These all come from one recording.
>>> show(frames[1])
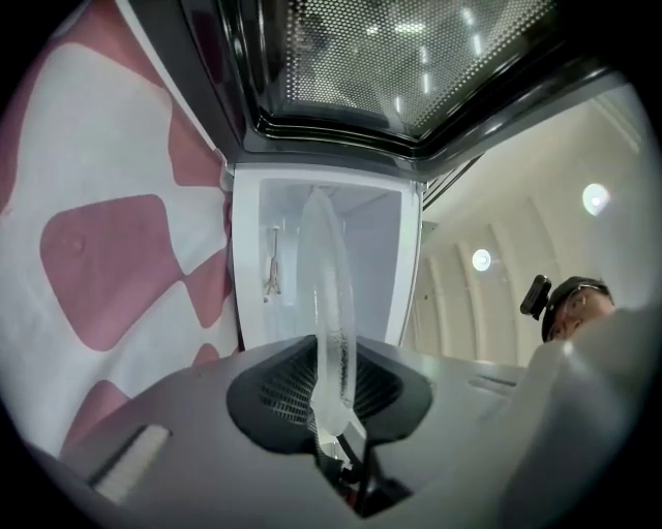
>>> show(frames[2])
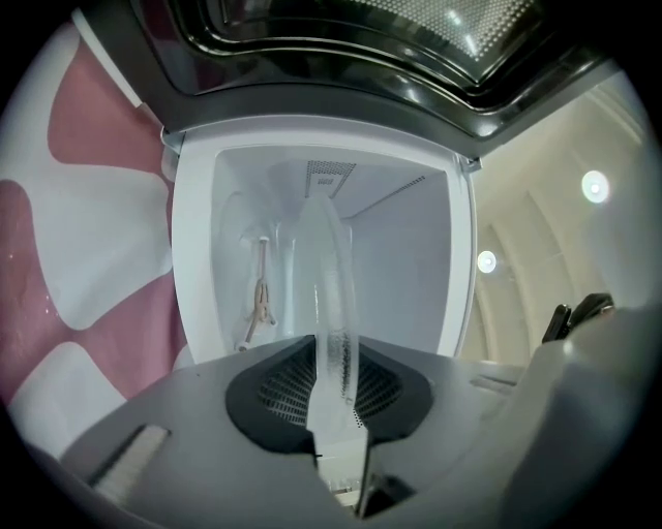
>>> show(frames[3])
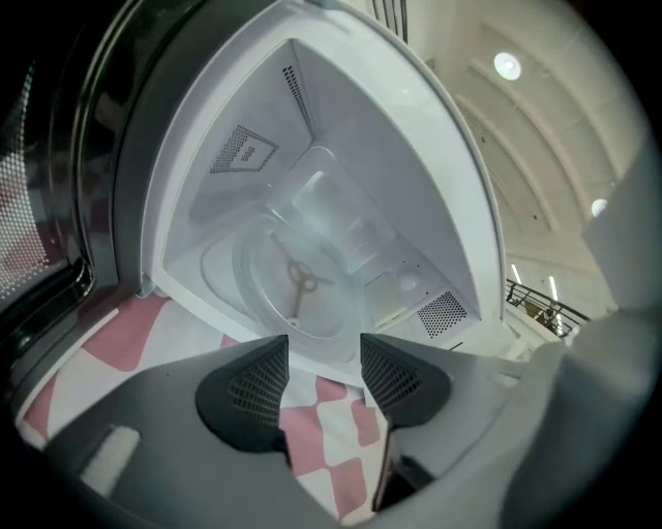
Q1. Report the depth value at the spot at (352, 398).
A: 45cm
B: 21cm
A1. B

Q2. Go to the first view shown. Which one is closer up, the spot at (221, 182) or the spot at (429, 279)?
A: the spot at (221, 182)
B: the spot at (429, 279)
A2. A

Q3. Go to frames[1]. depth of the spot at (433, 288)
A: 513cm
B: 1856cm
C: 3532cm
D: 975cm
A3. A

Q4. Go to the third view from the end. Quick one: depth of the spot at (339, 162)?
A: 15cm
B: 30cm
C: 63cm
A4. A

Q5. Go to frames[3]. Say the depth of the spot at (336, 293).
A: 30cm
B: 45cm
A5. A

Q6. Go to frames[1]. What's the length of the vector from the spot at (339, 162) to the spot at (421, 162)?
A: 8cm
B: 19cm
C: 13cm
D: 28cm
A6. A

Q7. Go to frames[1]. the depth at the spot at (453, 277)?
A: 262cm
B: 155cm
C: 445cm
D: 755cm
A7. C

